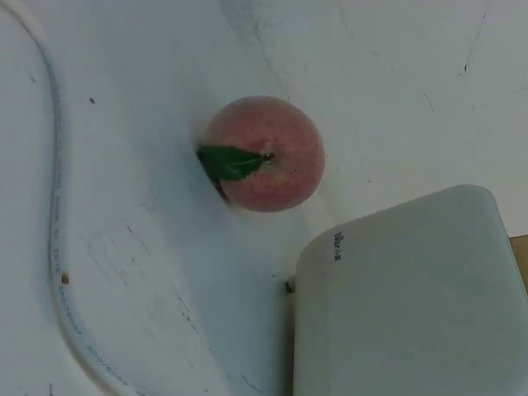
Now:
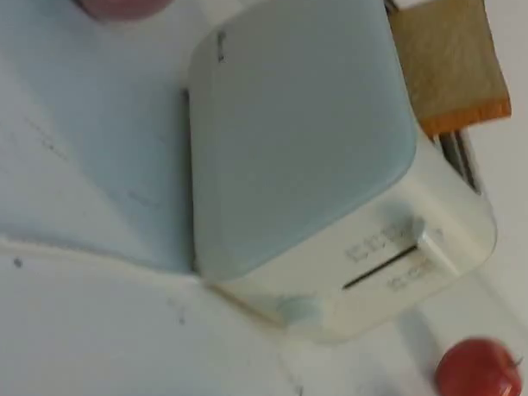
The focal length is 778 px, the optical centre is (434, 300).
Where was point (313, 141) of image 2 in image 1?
[437, 349]
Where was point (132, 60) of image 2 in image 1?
[249, 249]
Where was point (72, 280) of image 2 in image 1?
out of view
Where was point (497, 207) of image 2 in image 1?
out of view
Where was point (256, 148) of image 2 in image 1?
[373, 349]
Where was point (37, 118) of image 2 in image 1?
[180, 289]
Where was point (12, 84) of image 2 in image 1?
[165, 253]
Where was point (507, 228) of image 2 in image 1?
out of view
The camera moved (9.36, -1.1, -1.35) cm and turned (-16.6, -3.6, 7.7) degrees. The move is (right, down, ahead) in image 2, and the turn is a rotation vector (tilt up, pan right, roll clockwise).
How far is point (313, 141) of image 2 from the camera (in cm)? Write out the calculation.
In image 1: (437, 349)
Lens distortion: small
Corrected for the turn = (437, 349) rotated by (16.6, 3.6, -7.7) degrees = (478, 117)
Disparity in x = 478 - 313 = 165 px
Pixels from centre = 478 - 434 = 44 px
Depth = (focal length × move right - pixels from centre × move ahead) / disparity = (778 × 9.36 - 44 × (-1.35)) / 165 = (7282.08 - (-59.4)) / 165 = 7341.48 / 165 = 44.5 cm
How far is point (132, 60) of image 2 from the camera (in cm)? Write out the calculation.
In image 1: (249, 249)
Lens distortion: small
Corrected for the turn = (249, 249) rotated by (16.6, 3.6, -7.7) degrees = (270, 38)
Disparity in x = 270 - 132 = 138 px
Pixels from centre = 270 - 434 = -164 px
Depth = (focal length × move right - pixels from centre × move ahead) / disparity = (778 × 9.36 - (-164) × (-1.35)) / 138 = (7282.08 - 221.4) / 138 = 7060.68 / 138 = 51.2 cm
